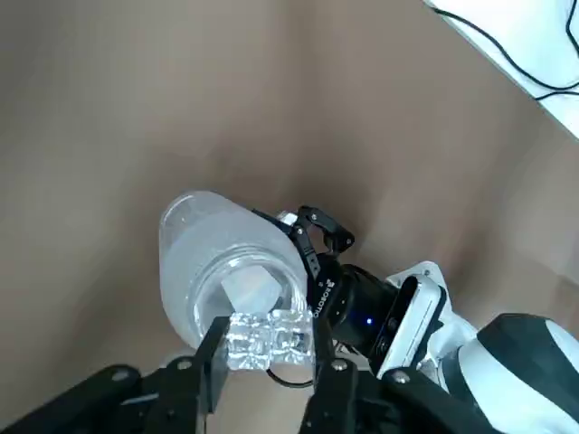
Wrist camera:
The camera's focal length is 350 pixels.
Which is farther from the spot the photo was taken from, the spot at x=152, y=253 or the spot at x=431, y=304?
The spot at x=152, y=253.
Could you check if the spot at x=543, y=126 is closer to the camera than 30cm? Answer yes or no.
No.
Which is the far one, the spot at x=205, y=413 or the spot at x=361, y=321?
The spot at x=361, y=321.
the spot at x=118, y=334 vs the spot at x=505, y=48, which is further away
The spot at x=505, y=48.
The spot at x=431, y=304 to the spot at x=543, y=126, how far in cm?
48.3cm.
